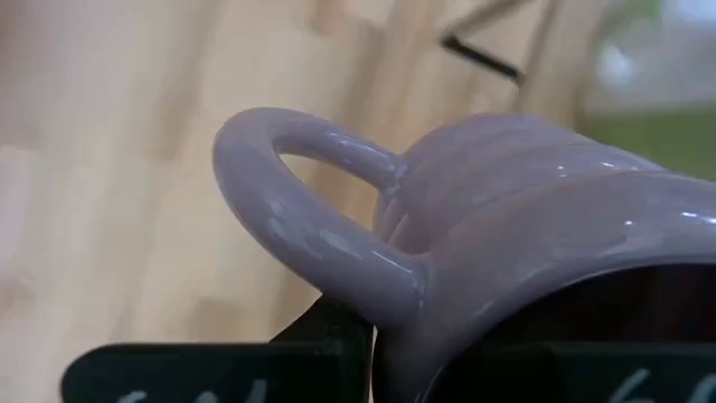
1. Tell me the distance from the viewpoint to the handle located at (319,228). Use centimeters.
Roughly 6.9 cm
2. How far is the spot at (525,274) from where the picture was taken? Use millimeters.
Roughly 65 mm
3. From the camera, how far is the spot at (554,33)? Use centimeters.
Roughly 19.2 cm
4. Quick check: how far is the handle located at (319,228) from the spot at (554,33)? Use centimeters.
Roughly 19.2 cm
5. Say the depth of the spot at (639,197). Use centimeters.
Roughly 7.0 cm
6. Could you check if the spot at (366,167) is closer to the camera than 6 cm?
No
